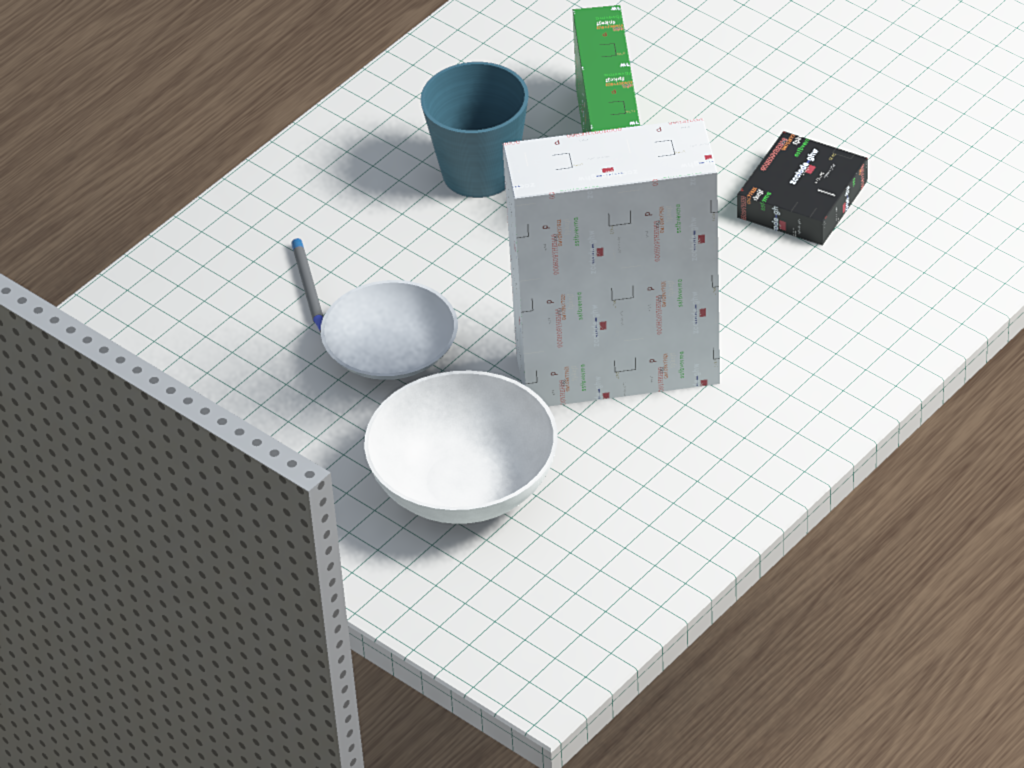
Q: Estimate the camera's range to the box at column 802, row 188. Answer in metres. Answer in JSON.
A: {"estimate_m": 3.25}
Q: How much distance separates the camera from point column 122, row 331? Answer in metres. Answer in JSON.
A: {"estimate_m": 3.21}
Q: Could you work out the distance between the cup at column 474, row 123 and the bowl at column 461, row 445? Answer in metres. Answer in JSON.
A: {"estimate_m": 0.35}
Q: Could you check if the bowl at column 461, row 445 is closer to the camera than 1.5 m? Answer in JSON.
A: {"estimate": false}
